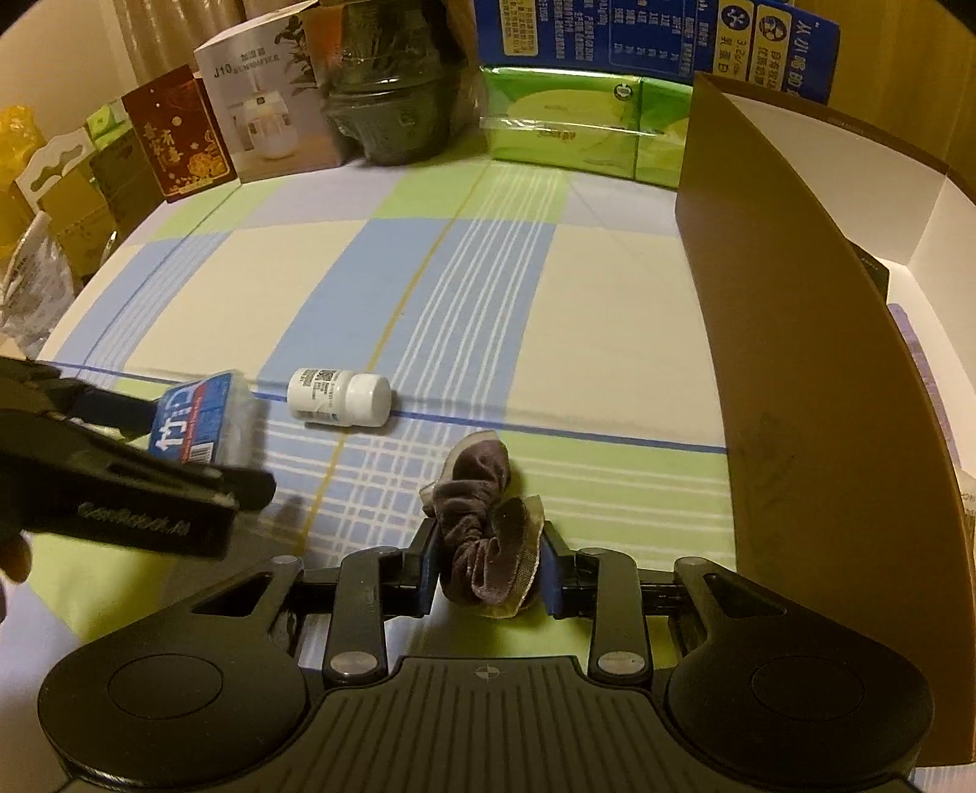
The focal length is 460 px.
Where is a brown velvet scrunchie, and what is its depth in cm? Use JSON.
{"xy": [488, 537], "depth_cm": 12.9}
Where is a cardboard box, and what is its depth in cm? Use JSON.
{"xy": [793, 365], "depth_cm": 12.9}
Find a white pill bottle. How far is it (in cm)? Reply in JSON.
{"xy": [339, 396], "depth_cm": 20.6}
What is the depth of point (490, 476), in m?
0.144
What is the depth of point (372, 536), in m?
0.188
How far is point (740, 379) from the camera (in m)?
0.183
